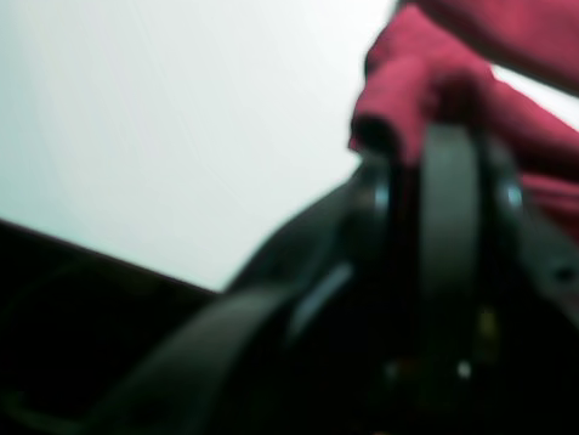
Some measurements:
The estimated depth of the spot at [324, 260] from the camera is 8.9cm.
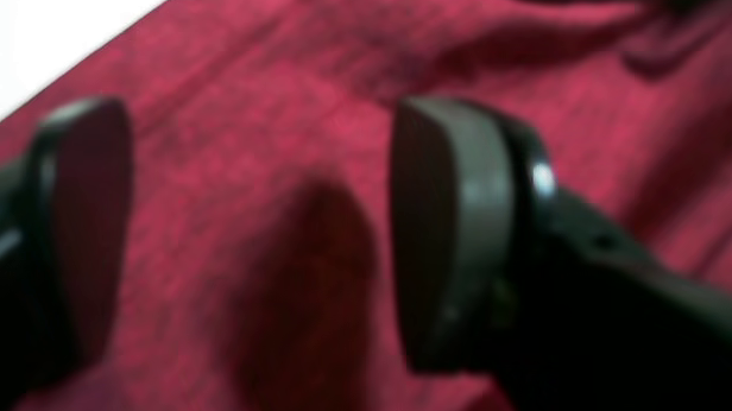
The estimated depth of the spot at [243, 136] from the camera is 12.6cm.
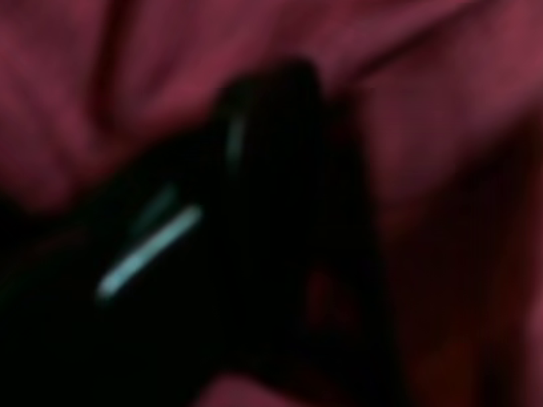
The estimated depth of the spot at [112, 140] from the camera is 11.8cm.
